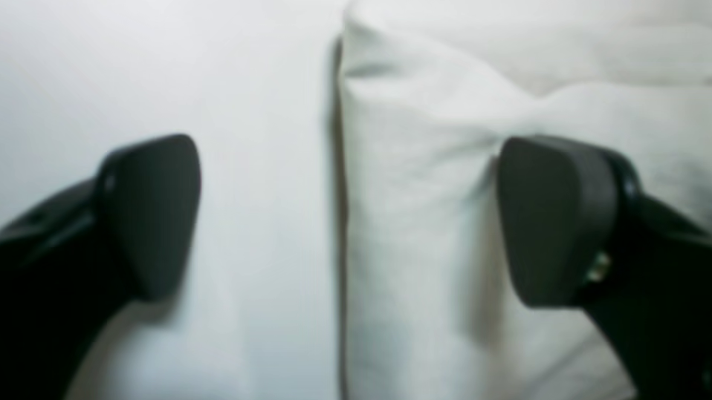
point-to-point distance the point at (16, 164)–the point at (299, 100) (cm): 7.2
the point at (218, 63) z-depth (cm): 10.9
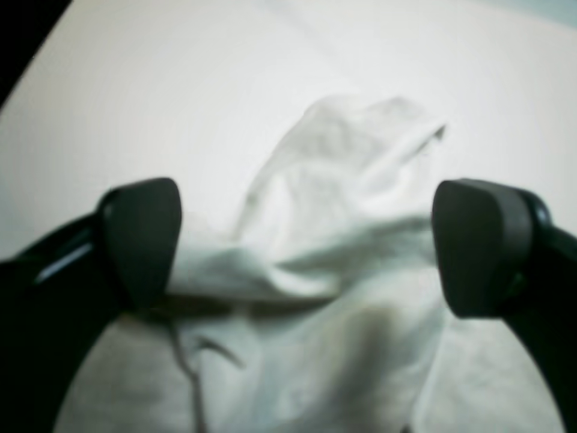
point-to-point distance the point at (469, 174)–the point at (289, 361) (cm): 20.6
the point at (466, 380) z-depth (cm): 20.4
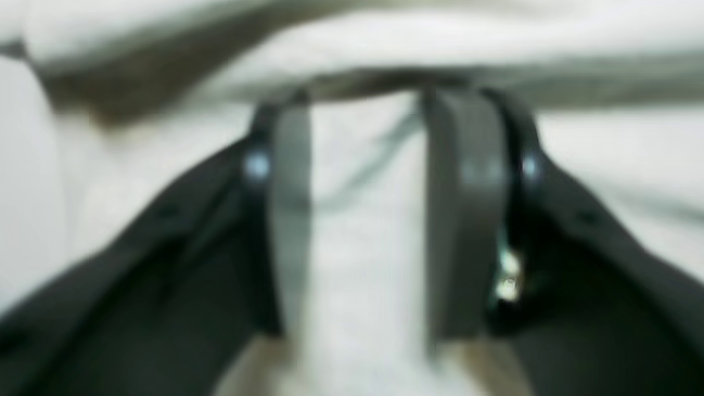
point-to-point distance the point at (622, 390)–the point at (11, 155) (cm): 13.4
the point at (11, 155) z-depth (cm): 13.8
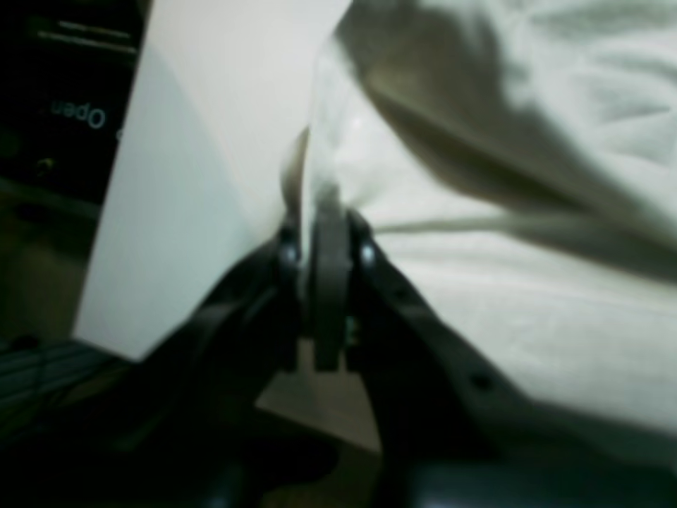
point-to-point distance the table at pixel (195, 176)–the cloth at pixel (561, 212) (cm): 19.6
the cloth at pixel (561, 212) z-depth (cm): 17.9
